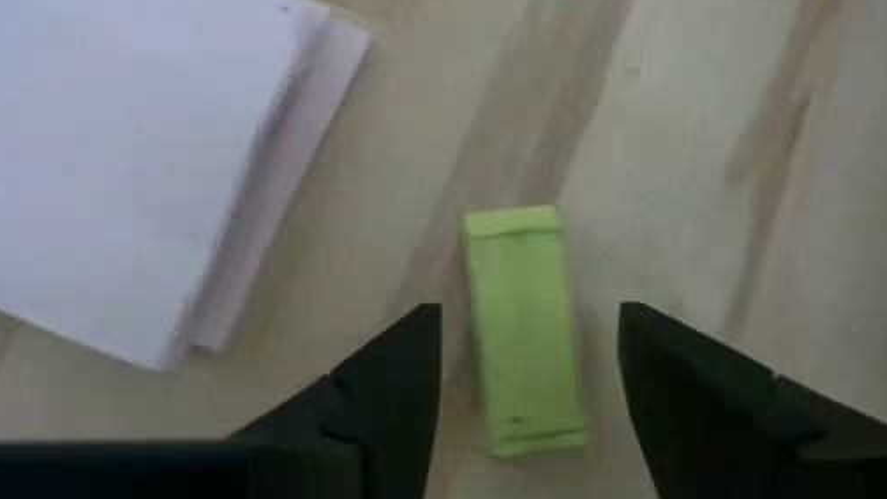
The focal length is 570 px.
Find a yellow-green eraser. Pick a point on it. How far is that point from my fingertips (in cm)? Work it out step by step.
Where the fingertips would meet: at (527, 325), depth ≈ 10.9 cm
Yellow-green eraser: at (522, 328), depth ≈ 11.7 cm
Forward = object depth - fingertip depth = 11.7 - 10.9 = 0.8 cm
Right of the fingertips ≈ 0.0 cm
Down from the fingertips ≈ 0.2 cm
Distance = sqrt(forward^2 + right^2 + down^2) = sqrt(0.8^2 + 0.0^2 + 0.2^2) = 0.8 cm
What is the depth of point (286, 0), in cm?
12.1
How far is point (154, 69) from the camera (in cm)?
12.1
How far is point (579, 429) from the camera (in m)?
0.116
